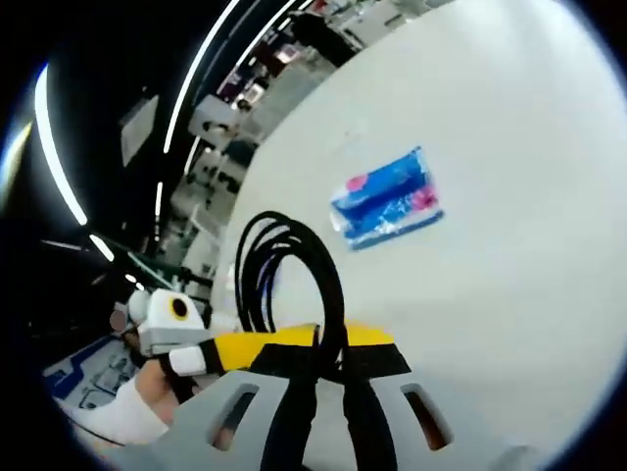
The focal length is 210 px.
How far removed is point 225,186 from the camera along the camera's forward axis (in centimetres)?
436.6

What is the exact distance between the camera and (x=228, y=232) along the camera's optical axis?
83.6cm

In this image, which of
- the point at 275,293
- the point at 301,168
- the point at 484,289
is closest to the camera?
the point at 484,289

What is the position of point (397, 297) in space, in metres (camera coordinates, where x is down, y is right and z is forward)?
(0.069, 0.073, 0.193)

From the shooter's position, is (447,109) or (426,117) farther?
(426,117)

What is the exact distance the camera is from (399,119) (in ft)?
0.967

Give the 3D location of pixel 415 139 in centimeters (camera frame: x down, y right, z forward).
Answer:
(-12.6, 12.7, 25.2)

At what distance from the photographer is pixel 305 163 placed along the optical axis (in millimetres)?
492

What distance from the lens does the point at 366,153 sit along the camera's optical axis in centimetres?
32.3

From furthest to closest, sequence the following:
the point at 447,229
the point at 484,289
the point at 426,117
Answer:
the point at 426,117
the point at 447,229
the point at 484,289

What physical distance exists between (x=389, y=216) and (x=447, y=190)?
74 mm

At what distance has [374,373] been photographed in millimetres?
61

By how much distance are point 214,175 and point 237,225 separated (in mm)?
4294

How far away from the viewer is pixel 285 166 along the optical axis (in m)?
0.591

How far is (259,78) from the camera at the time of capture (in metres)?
2.772

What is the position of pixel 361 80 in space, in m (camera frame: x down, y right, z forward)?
(-0.416, 0.103, 0.467)

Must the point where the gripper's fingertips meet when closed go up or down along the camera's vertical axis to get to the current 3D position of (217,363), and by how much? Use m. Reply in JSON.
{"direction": "down", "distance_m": 0.043}

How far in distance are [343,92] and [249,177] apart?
0.615 m

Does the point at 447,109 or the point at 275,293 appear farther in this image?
the point at 275,293

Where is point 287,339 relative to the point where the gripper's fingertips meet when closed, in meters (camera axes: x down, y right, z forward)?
(-0.005, -0.029, -0.041)

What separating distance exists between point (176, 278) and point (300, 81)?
44.28 inches

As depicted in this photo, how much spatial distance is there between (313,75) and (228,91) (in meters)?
2.943

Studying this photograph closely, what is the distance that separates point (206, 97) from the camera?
337.8cm

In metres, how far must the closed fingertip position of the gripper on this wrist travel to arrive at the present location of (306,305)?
0.176

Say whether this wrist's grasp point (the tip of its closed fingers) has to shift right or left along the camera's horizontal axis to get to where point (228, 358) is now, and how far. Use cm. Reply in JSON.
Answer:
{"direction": "left", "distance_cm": 7.9}

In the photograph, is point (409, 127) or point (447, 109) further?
point (409, 127)

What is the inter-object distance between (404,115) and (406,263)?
0.243m
